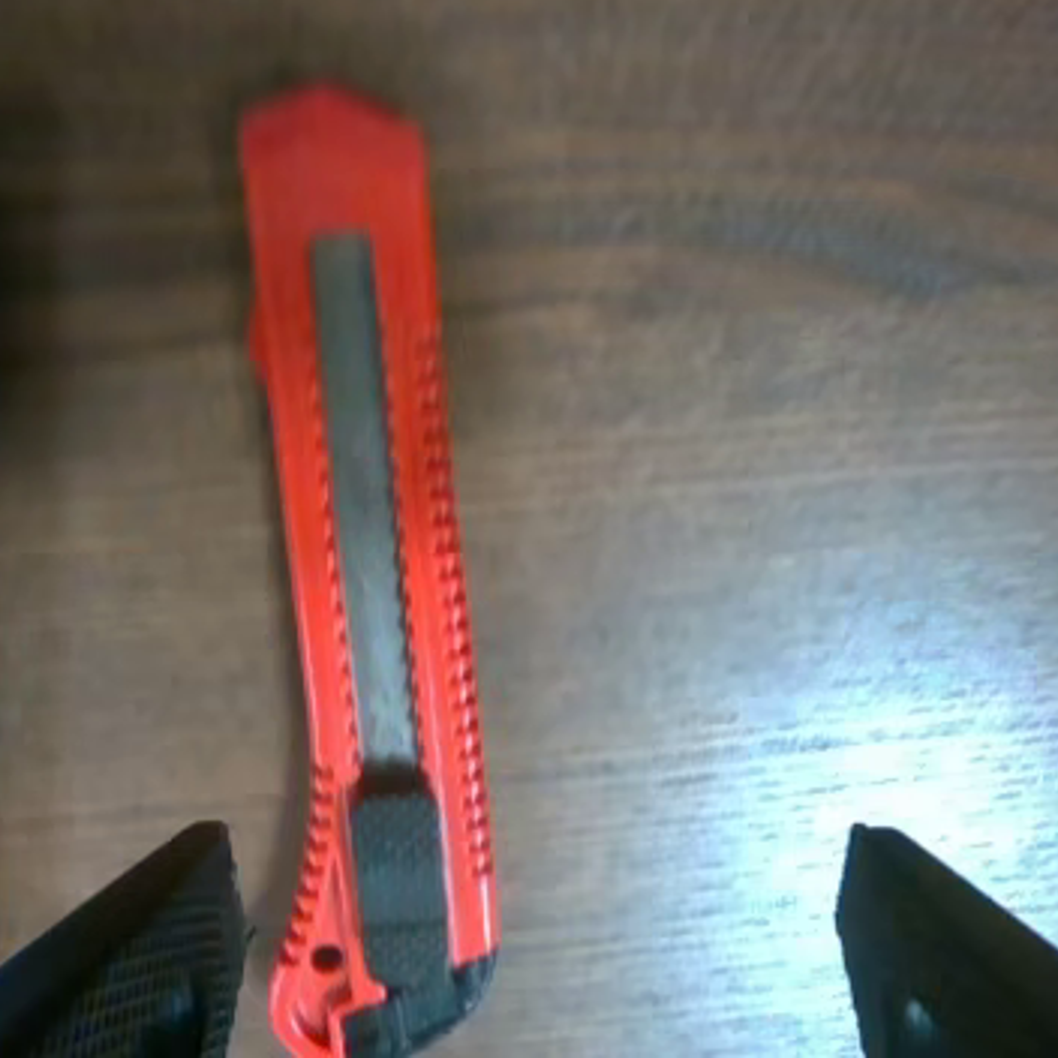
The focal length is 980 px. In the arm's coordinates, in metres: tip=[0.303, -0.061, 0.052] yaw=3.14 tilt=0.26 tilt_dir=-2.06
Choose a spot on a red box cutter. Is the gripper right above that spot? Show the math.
Red box cutter: at (386, 966)
Where the gripper would land: (500, 659)
Gap right in the image ~ -0.019 m
Gap up in the image ~ -0.048 m
Image right, in the arm's axes = (cos(yaw), sin(yaw)) = (cos(3.14), sin(3.14)) = (-1.000, 0.002)
Image up, in the arm's axes = (-sin(yaw), cos(yaw)) = (-0.002, -1.000)
Move = gap right * image right + gap up * image up = -0.019 * (-1.000, 0.002) + (-0.048) * (-0.002, -1.000) = (0.019, 0.048) m
Goal = tip + move = (0.303, -0.061) + (0.019, 0.048) = (0.322, -0.013) m
Length of the move = sqrt(0.019**2 + 0.048**2) = 0.052 m
Lined up (within 0.02 m)? 0.052 >= 0.02, so no
